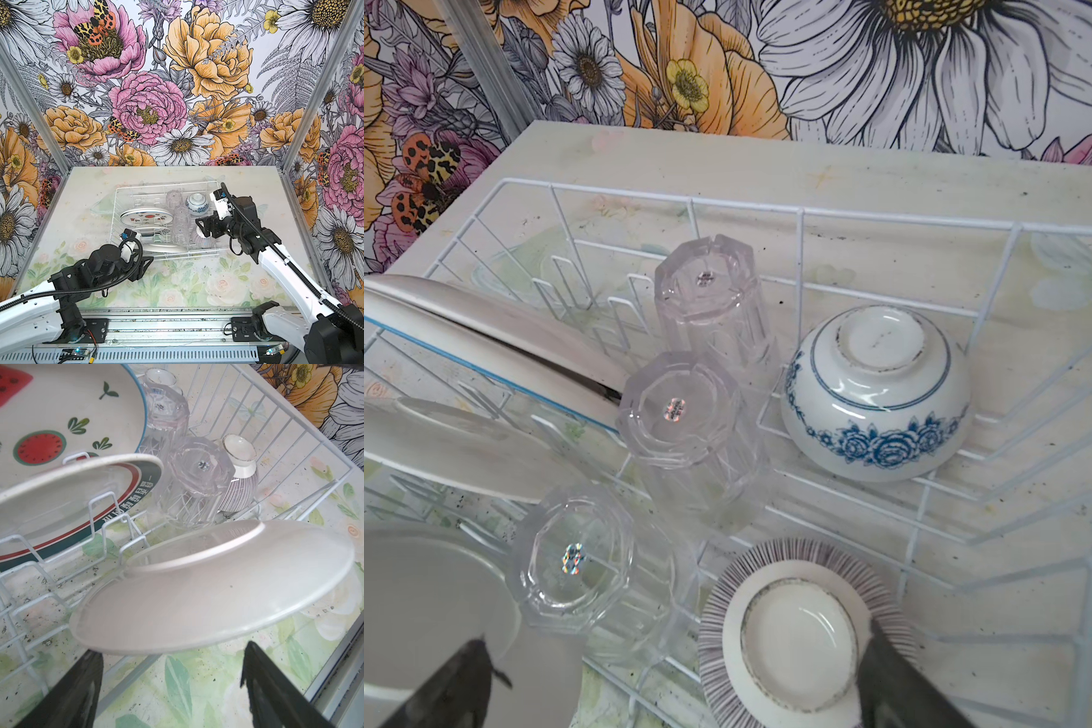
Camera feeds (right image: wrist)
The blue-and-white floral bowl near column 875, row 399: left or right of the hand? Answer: The blue-and-white floral bowl near column 875, row 399? right.
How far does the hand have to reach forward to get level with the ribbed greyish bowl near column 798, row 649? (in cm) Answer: Close to 6.2 cm.
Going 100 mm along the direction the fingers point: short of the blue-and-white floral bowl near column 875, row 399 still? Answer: yes
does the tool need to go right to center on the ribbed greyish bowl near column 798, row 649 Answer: yes
